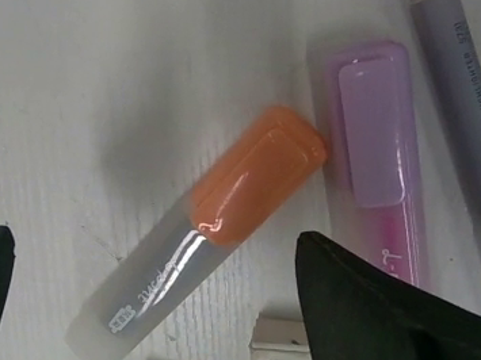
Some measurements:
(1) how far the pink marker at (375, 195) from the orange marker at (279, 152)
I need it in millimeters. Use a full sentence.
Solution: The distance of the pink marker at (375, 195) from the orange marker at (279, 152) is about 29 mm.
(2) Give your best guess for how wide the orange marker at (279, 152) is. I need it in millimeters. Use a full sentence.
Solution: A grasp on the orange marker at (279, 152) requires a jaw opening of about 24 mm.
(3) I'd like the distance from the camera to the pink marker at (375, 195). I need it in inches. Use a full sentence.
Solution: The pink marker at (375, 195) has a depth from the camera of 5.8 in.
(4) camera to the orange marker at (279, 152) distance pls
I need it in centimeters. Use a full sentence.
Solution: The estimated depth of the orange marker at (279, 152) from the camera is 15.3 cm.
